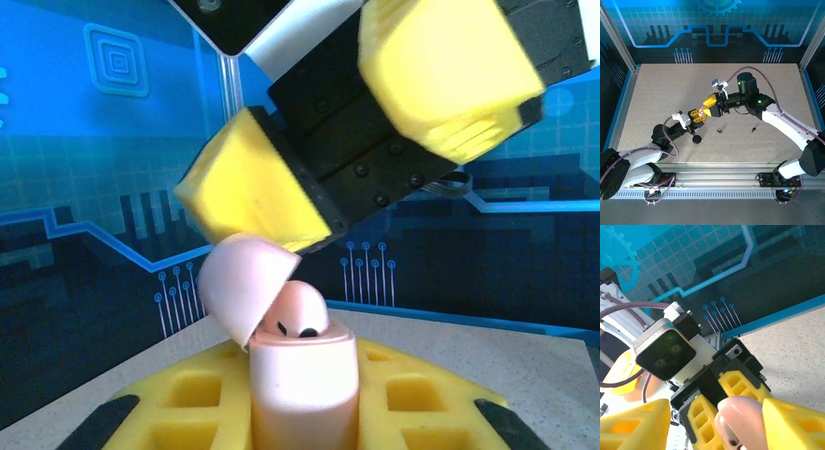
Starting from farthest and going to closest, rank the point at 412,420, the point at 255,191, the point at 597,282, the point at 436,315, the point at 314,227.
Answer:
the point at 436,315 → the point at 597,282 → the point at 314,227 → the point at 255,191 → the point at 412,420

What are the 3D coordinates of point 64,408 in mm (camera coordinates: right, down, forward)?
(-350, 273, 535)

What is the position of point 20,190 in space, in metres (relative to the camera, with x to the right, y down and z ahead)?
(-0.409, -0.051, 0.528)

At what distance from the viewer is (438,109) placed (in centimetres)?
6.4

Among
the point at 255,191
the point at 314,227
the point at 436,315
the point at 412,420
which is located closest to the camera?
the point at 412,420

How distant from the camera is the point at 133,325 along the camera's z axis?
67.8 cm

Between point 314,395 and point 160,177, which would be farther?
point 160,177

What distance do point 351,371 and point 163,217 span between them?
2.423 feet

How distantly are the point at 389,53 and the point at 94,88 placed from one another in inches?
27.68

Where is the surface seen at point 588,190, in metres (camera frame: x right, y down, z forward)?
(0.467, -0.056, 0.583)

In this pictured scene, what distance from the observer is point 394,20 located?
7.0cm

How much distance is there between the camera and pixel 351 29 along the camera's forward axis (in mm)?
128

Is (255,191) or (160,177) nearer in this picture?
(255,191)

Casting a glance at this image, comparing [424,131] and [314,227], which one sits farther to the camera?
[314,227]

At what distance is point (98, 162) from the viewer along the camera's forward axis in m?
0.628

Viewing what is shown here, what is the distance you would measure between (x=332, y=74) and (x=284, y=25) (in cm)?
3.3

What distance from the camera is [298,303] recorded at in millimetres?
66

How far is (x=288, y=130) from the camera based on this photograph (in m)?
0.153

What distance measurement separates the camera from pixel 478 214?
67.4 cm

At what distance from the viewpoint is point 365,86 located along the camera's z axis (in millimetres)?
136

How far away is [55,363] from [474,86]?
0.688 metres

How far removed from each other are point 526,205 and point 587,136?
0.136 meters

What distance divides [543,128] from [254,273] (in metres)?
0.692
